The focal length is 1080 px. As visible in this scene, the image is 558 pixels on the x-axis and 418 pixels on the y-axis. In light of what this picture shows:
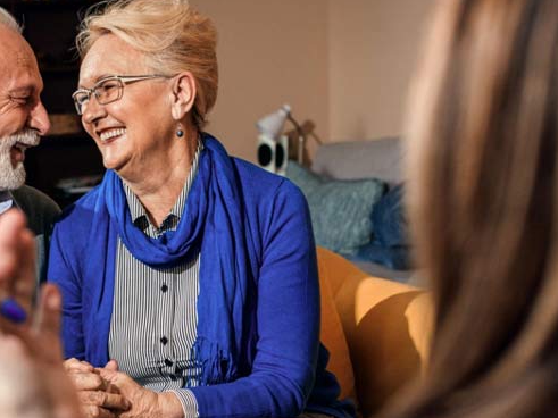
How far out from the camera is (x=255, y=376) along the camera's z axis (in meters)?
1.74

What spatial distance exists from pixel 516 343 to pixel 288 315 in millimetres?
1211

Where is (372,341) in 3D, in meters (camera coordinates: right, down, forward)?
(0.20, 0.28, 2.31)

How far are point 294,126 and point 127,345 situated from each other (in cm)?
408

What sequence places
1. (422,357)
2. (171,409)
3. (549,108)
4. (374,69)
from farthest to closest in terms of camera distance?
(374,69) → (422,357) → (171,409) → (549,108)

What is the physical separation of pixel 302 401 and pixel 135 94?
0.62 metres

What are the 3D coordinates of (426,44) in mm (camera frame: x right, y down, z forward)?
(78, -87, 583)

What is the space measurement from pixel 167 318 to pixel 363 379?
666 millimetres

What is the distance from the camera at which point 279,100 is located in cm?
584

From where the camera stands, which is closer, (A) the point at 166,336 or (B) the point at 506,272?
(B) the point at 506,272

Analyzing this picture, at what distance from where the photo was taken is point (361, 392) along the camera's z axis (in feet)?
7.66

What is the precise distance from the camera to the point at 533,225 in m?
0.56

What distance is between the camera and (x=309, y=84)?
589 cm

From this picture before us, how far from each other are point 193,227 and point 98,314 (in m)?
0.22

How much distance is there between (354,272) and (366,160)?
2.15 meters

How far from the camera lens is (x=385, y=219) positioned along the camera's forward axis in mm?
3979

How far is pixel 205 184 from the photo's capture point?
186 centimetres

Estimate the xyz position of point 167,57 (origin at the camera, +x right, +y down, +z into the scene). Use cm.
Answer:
(-20, -27, 192)

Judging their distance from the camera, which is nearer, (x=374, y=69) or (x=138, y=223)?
(x=138, y=223)

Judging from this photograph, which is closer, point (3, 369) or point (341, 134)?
point (3, 369)

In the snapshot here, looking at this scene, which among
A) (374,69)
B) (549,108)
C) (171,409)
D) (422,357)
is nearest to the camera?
(549,108)

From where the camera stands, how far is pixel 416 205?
0.61m

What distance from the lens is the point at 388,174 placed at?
4.46 metres
